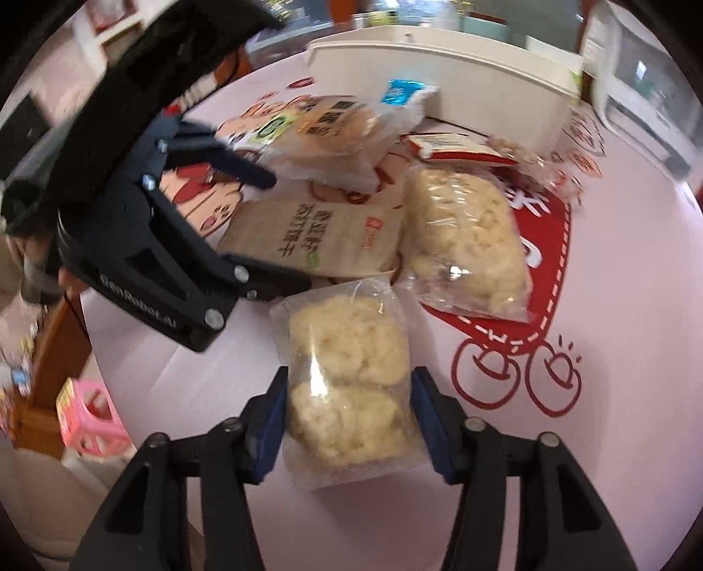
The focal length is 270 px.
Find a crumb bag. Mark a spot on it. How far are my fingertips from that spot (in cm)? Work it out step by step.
Where the fingertips would meet: pixel (354, 376), depth ~ 12.9 cm
Crumb bag: pixel (340, 337), depth ~ 10.8 cm
Forward = object depth - fingertip depth = 10.8 - 12.9 = -2.1 cm
Right of the fingertips ~ -0.6 cm
Down from the fingertips ~ -2.2 cm
Distance = sqrt(forward**2 + right**2 + down**2) = sqrt((-2.1)**2 + (-0.6)**2 + (-2.2)**2) = 3.1 cm
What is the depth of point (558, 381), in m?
0.111
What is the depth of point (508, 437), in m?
0.069
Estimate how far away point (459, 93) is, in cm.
18.0
